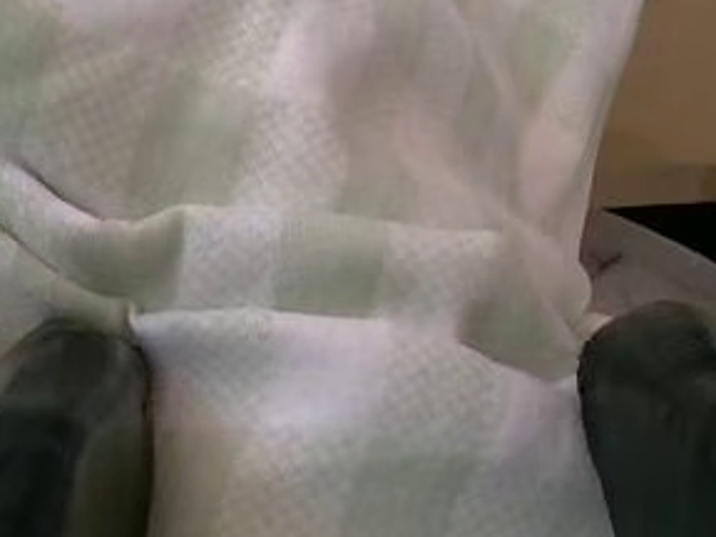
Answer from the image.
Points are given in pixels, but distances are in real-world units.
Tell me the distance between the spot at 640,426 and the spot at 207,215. Estimated: 1.7 in.
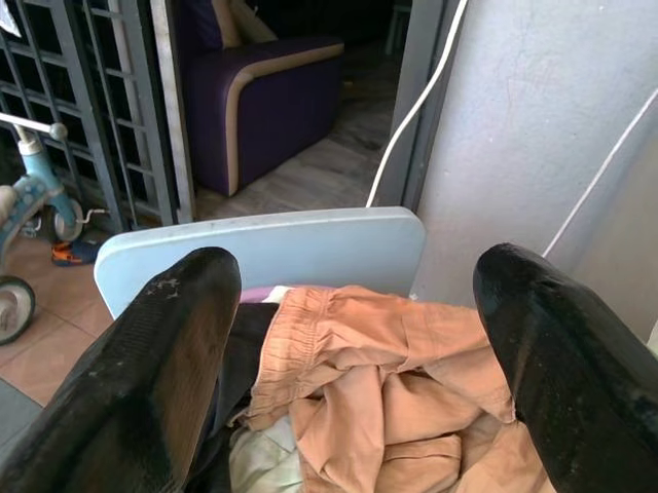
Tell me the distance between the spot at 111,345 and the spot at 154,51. Estimated: 48.2 in.
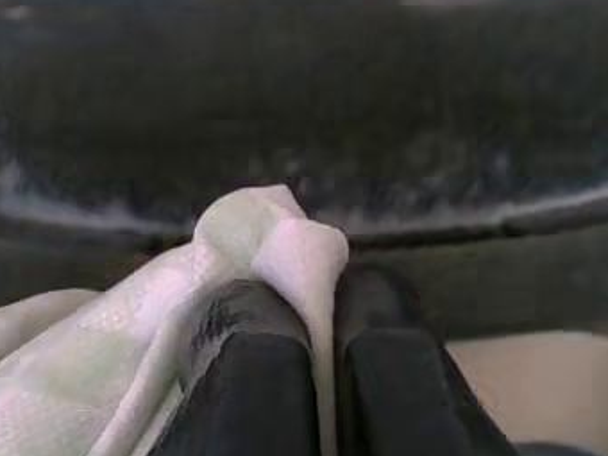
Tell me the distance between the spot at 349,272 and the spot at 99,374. Estimated: 1.4 in.
